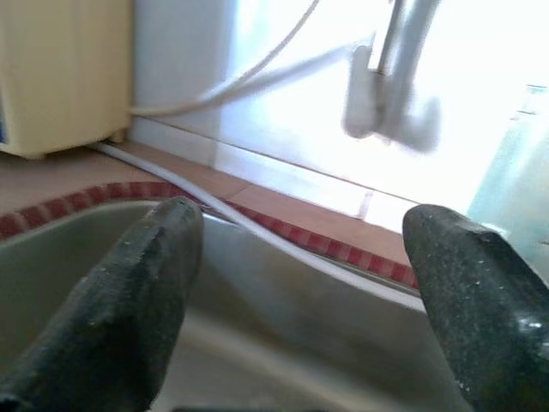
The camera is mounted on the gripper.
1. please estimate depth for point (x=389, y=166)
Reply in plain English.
Seen from the camera, point (x=389, y=166) lies at a depth of 35.3 centimeters.
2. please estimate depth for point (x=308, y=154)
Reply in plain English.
Seen from the camera, point (x=308, y=154) lies at a depth of 37.9 centimeters.
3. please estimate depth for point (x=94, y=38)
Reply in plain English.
Seen from the camera, point (x=94, y=38) lies at a depth of 33.8 centimeters.
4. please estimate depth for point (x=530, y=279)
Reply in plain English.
Seen from the camera, point (x=530, y=279) lies at a depth of 6.1 centimeters.
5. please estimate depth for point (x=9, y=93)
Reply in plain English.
Seen from the camera, point (x=9, y=93) lies at a depth of 28.1 centimeters.
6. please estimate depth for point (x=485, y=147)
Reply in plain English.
Seen from the camera, point (x=485, y=147) lies at a depth of 31.8 centimeters.
